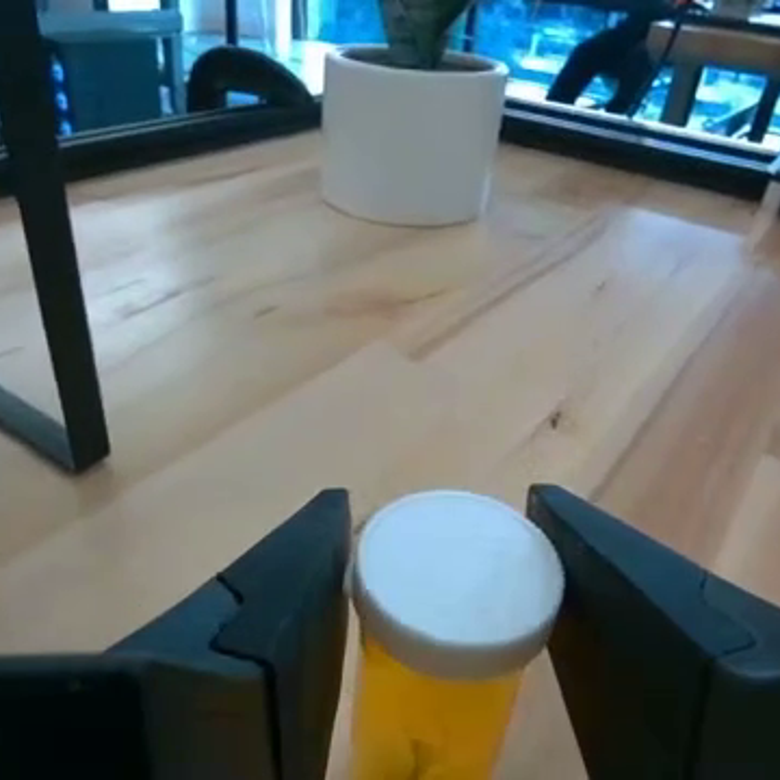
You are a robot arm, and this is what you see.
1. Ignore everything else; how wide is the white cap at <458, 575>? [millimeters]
about 26 mm
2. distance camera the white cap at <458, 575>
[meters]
about 0.09 m
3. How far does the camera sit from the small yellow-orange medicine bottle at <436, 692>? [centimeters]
about 8 cm
